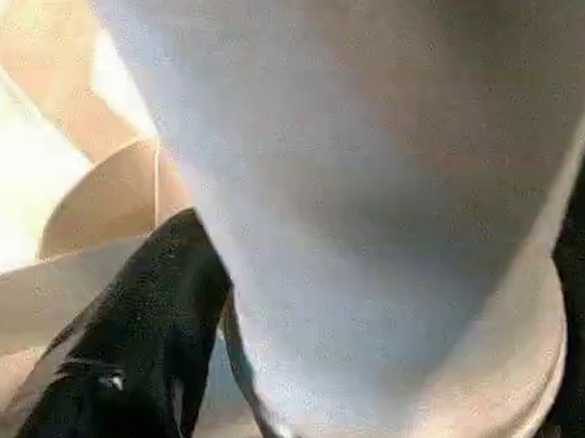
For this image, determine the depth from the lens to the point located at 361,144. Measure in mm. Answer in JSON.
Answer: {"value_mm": 47}
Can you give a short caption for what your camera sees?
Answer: A blurry close-up of a large, smooth, pale tapering object with a dark shape beside it and a bright tan and white background.
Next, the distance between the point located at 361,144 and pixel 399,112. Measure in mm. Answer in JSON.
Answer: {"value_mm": 5}
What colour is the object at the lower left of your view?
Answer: It is mostly black.
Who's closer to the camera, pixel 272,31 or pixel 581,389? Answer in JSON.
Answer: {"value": "pixel 272,31"}
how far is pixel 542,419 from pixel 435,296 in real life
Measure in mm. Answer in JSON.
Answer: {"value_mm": 31}
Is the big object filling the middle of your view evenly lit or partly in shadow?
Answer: It is partly in shadow, with lighter and darker areas across its surface.
